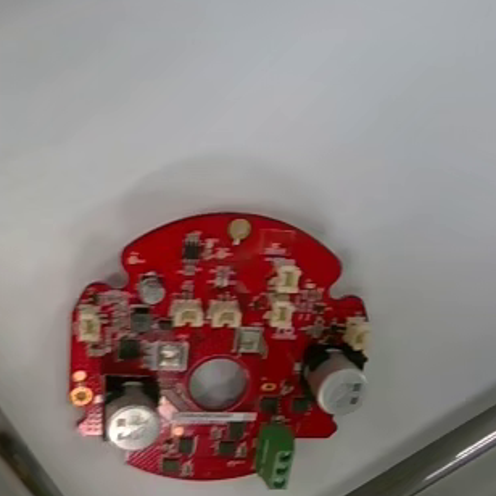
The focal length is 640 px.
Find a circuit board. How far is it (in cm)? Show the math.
Position in the image: (260, 297)
Endpoints: (70, 332), (364, 360)
Size in the image = sqrt((364 - 70)^2 + (360 - 332)^2) = 295 px
Physical size: about 8.8 cm
Distance = focal length * physical size / size in the image = 640 * 8.8 / 295 = 19.1 cm
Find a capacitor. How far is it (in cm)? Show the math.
Position in the image: (337, 387)
Endpoints: (322, 359), (354, 409)
Size in the image = sqrt((354 - 322)^2 + (409 - 359)^2) = 59 px
Physical size: about 1.8 cm
Distance = focal length * physical size / size in the image = 640 * 1.8 / 59 = 19.5 cm
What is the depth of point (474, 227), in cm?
20.5
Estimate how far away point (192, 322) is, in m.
0.183
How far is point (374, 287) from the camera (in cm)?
20.5
